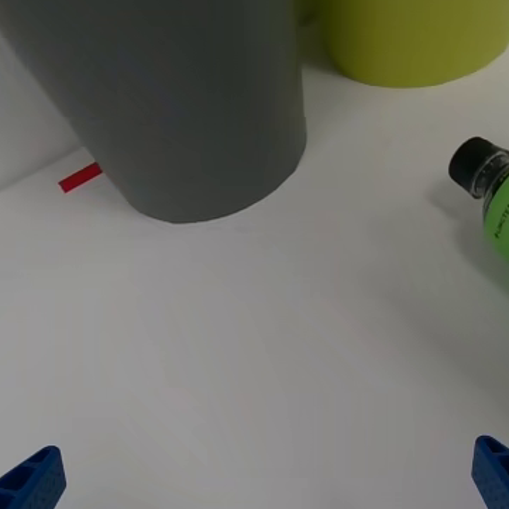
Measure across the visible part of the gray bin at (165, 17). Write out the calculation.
Real size ≈ 16.4 cm
Edges: (11, 43), (294, 22)
Size in the image = √((294 - 11)² + (43 - 22)²) = 284 px
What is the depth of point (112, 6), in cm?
25.9
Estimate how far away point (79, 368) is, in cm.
35.2
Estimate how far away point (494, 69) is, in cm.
43.0
